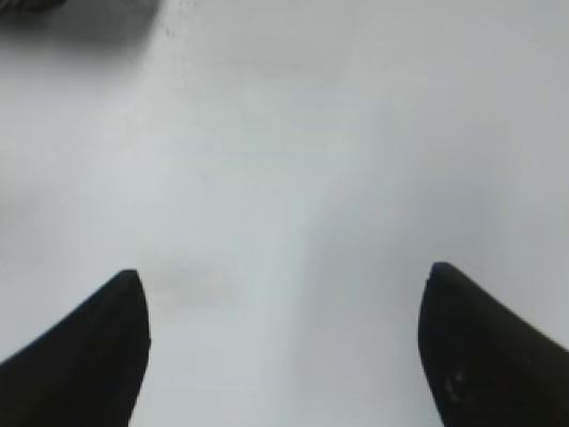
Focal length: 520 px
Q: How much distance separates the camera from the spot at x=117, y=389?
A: around 10.1cm
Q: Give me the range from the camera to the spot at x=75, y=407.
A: around 8.2cm
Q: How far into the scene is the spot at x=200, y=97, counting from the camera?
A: around 33.1cm
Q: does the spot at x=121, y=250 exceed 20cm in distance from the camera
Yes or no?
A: yes
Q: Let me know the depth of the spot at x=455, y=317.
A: around 10.2cm
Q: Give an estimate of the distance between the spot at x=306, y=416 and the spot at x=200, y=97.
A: around 21.7cm
